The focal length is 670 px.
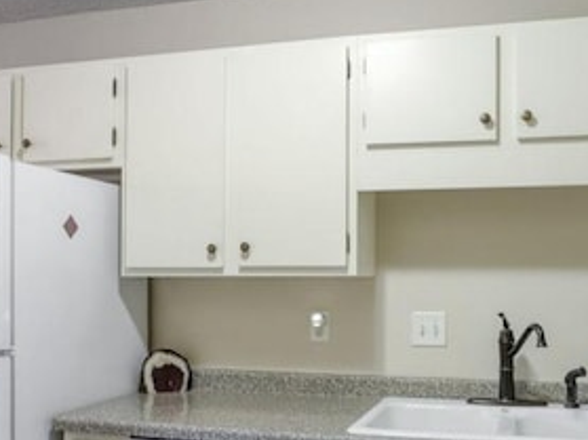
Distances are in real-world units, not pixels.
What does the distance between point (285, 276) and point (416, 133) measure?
0.71 metres

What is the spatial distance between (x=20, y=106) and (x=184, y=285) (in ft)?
2.80

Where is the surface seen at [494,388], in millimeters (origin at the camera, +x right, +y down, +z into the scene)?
(678, 569, 2172)

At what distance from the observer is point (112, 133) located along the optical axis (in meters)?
2.40

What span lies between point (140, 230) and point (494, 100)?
1.22 m

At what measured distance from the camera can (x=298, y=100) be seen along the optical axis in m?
2.19

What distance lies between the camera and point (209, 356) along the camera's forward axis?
8.35ft

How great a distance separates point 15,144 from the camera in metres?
2.51

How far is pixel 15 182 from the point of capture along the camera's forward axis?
6.45 ft

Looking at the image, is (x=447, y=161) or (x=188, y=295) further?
(x=188, y=295)

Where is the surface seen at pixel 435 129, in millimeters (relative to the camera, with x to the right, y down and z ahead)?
(428, -265, 2037)

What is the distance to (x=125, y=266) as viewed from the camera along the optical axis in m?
2.33

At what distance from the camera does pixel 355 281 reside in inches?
94.6

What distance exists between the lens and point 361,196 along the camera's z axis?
2202 mm

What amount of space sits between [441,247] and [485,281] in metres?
0.19

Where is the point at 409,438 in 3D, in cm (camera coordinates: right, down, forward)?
(30, 57, 166)

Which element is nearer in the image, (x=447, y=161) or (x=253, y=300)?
(x=447, y=161)

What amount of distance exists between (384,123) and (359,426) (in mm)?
915

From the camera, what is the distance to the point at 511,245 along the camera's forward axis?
88.0 inches

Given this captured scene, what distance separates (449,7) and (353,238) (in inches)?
36.2
